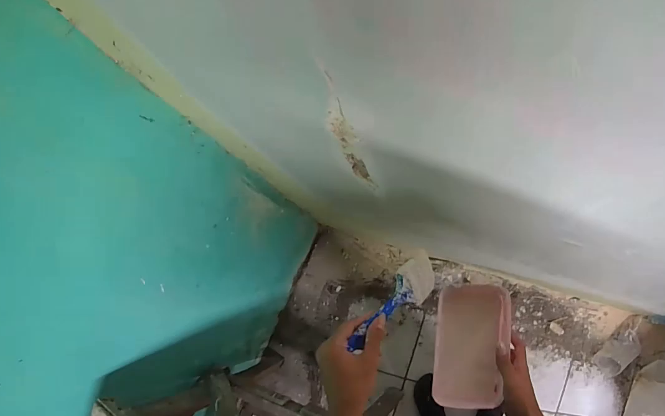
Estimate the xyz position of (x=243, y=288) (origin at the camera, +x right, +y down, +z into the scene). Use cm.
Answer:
(-27.6, 24.3, 114.0)

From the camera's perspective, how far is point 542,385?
3.734 ft

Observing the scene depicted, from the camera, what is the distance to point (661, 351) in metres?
1.026

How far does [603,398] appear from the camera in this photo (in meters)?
1.054

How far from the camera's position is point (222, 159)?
85.4 cm

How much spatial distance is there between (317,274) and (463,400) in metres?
1.048

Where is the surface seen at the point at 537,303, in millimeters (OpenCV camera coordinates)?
(754, 350, 1238)

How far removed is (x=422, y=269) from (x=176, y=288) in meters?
0.607

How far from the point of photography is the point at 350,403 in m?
0.417

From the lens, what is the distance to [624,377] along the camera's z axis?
1049 millimetres

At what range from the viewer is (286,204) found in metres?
1.188

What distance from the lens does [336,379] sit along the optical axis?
0.428m

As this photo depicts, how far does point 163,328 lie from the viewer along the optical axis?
0.849 m

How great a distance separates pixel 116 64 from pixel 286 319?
1.202 m

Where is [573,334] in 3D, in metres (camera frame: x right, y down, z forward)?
(0.894, 0.468, 1.169)
